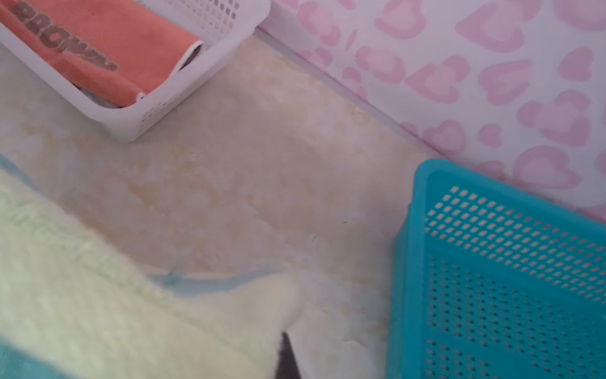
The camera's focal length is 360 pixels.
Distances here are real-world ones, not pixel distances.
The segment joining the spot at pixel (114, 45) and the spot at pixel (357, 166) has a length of 338 mm.
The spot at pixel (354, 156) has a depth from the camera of 495 mm.
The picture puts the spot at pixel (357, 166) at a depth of 489 mm.
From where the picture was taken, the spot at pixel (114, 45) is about 387 mm away.
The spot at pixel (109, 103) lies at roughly 360 mm from the camera.
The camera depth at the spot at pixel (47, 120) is 379 mm.
